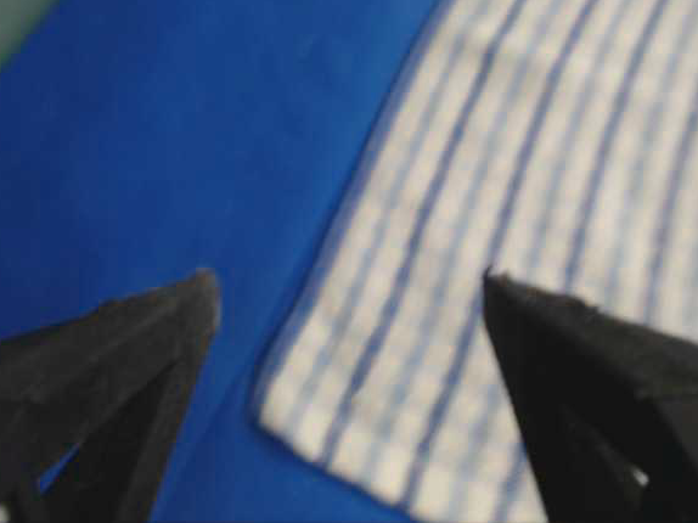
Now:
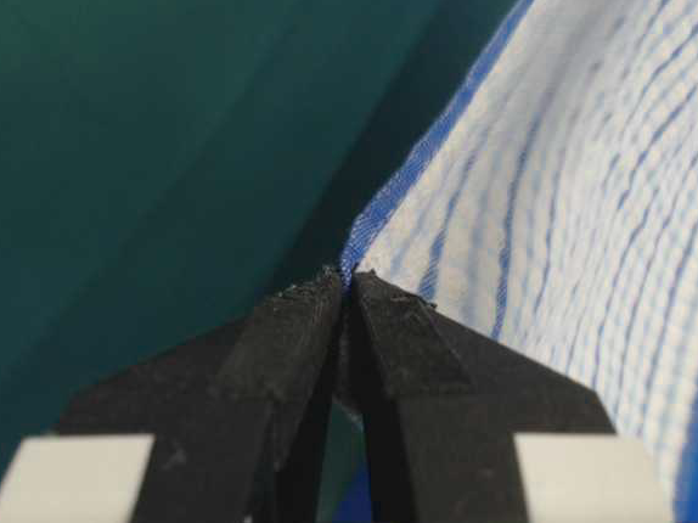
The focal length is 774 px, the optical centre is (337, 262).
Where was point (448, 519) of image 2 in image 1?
on the gripper
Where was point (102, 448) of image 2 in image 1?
moved
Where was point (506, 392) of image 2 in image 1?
on the gripper
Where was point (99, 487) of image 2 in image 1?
moved
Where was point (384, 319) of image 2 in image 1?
on the gripper
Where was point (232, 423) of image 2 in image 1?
on the gripper
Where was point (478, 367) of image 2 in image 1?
on the gripper
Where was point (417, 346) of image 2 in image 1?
on the gripper
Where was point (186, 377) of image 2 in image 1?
on the gripper
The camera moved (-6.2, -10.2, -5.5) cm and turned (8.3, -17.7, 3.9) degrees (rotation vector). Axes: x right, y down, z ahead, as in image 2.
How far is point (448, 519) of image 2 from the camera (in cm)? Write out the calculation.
Same point in image 1: it moves with the camera, so can't triangulate
Depth ≈ 7.3 cm
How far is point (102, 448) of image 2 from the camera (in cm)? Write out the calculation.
Same point in image 1: it moved, so can't triangulate
Depth ≈ 8.0 cm
